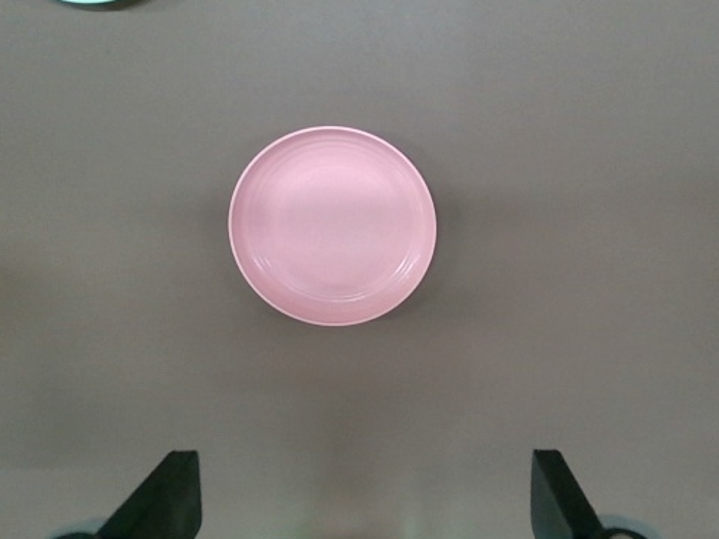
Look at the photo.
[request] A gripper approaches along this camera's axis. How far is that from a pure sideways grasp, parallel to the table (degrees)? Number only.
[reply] 71
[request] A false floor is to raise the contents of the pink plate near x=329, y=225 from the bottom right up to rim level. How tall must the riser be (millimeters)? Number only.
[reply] 20
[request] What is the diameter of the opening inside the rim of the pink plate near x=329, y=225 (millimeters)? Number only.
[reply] 188
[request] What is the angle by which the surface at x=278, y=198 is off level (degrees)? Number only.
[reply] 6
